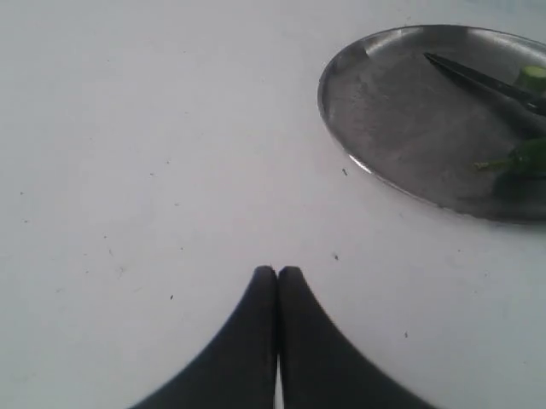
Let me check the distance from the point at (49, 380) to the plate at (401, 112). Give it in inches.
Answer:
12.2
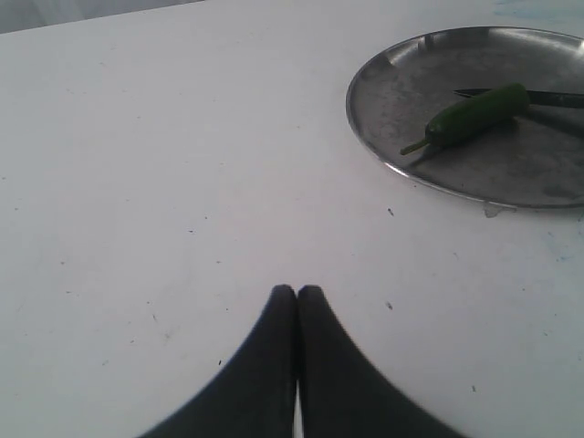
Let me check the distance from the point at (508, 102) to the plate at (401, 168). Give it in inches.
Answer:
4.1
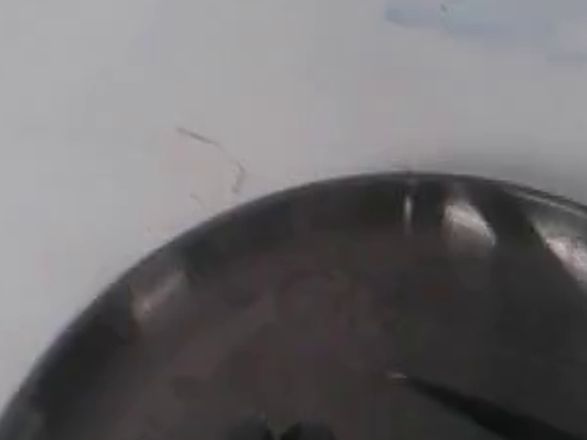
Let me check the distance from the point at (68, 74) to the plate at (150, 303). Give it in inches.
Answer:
4.3
